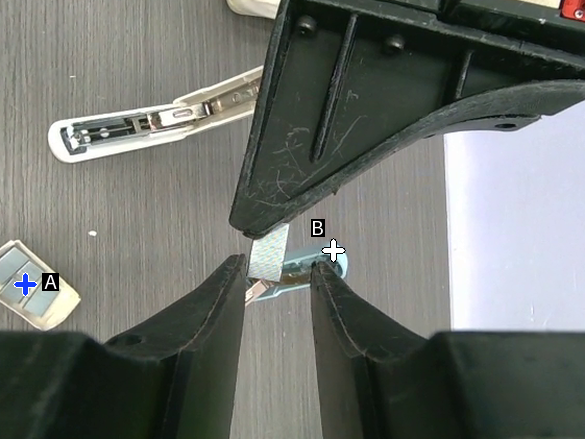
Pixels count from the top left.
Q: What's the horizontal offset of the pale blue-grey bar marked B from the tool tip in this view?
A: Roughly 3.8 cm right.
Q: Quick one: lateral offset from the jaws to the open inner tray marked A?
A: My estimate is 16.5 cm left.
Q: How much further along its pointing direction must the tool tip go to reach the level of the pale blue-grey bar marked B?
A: 9.1 cm ahead.
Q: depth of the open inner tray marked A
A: Depth: 26.3 cm.
